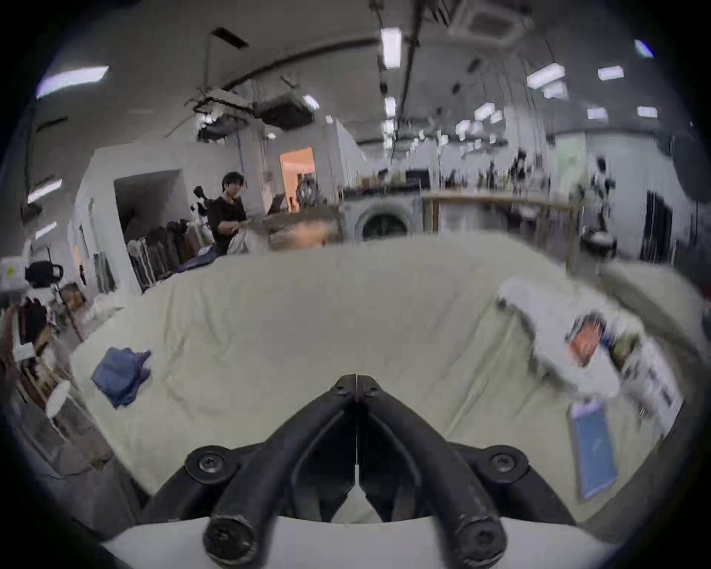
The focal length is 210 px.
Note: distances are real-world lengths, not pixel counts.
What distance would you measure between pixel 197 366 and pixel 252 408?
0.658 feet

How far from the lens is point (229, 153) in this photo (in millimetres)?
4840

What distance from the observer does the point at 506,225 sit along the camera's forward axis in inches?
131.14

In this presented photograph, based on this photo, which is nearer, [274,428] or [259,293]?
[274,428]

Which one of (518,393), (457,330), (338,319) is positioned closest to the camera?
(518,393)

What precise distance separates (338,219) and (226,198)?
112.1 cm

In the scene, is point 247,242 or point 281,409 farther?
point 247,242

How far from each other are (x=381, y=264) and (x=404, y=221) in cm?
93.5

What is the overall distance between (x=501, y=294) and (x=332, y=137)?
21.930 ft

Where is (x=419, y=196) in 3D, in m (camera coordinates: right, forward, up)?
(0.468, 1.411, 0.648)

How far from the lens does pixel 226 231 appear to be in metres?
1.710

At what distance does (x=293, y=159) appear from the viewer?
5.714 metres

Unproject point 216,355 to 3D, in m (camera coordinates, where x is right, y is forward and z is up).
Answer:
(-0.312, 0.392, -0.158)

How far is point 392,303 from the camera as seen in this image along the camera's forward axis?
501mm

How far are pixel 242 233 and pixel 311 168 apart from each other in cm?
515.3

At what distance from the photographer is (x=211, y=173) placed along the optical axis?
4.336 metres

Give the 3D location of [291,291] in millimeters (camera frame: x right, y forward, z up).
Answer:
(-195, 628, -21)

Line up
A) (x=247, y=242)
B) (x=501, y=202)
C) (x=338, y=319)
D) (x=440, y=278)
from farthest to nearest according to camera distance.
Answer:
(x=247, y=242)
(x=501, y=202)
(x=440, y=278)
(x=338, y=319)

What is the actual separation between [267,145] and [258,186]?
1515 mm

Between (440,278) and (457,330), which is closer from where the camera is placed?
(457,330)

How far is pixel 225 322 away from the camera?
511mm

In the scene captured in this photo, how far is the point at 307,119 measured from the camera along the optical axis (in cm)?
485.9

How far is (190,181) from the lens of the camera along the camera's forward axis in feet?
12.245
